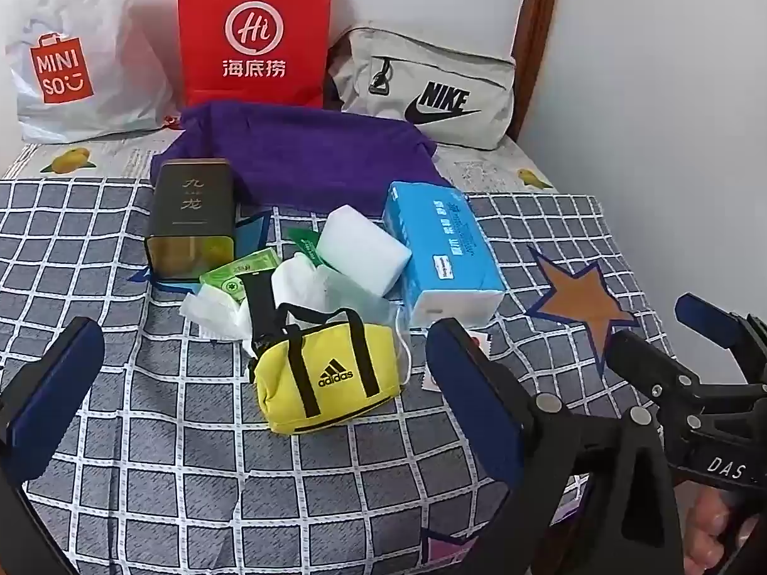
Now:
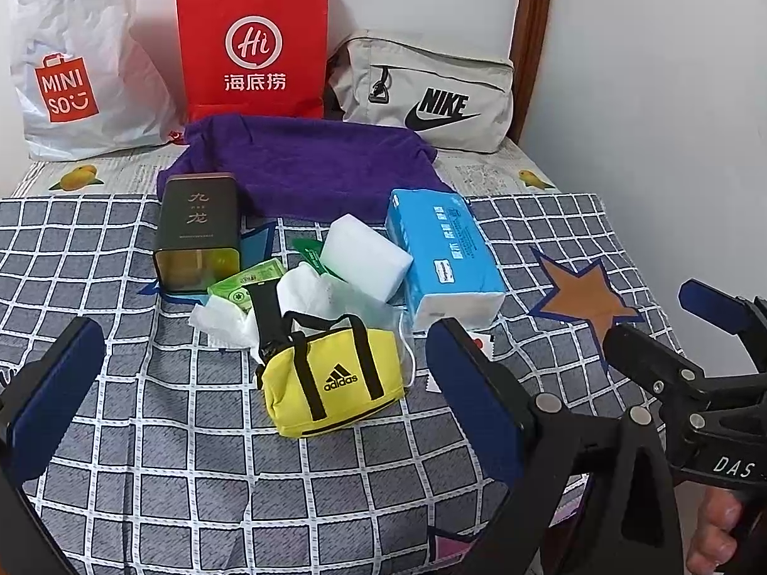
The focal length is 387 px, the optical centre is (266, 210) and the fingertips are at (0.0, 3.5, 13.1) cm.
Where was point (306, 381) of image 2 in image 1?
[299, 376]
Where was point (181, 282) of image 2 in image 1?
[173, 270]
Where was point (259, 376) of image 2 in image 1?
[251, 370]
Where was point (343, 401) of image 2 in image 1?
[337, 397]
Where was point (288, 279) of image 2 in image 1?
[283, 270]
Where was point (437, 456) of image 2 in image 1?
[432, 456]
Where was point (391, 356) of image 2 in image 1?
[388, 353]
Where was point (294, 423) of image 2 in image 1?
[286, 420]
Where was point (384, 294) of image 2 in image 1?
[380, 288]
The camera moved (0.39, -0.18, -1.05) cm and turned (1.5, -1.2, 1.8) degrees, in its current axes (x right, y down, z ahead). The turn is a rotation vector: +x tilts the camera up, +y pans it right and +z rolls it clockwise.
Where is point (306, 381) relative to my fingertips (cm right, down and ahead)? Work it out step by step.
Match in image 1: (299, 376)
Lens distortion: small
Corrected for the turn = (299, 376) rotated by (-1.5, 1.2, -1.8) degrees = (313, 387)
Parallax in x = 313 - 306 = 7 px, too small to triangulate
Depth ~ 26.0 cm
Right of the camera ~ 2.9 cm
Down from the camera ~ 12.4 cm
From the fingertips = (right, down, depth) - fingertips = (2.9, 12.4, 26.0) - (0.0, 3.5, 13.1) = (2.9, 8.9, 12.9) cm
Would closing now pinch that exact spot? no
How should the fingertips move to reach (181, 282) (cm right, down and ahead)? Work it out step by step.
Match in image 1: (173, 270)
Lens distortion: small
Corrected for the turn = (173, 270) rotated by (-1.5, 1.2, -1.8) degrees = (183, 283)
Parallax in x = 183 - 181 = 2 px, too small to triangulate
Depth ~ 36.1 cm
Right of the camera ~ -8.2 cm
Down from the camera ~ 6.9 cm
From the fingertips = (right, down, depth) - fingertips = (-8.2, 6.9, 36.1) - (0.0, 3.5, 13.1) = (-8.2, 3.4, 23.0) cm
Would closing now pinch that exact spot? no
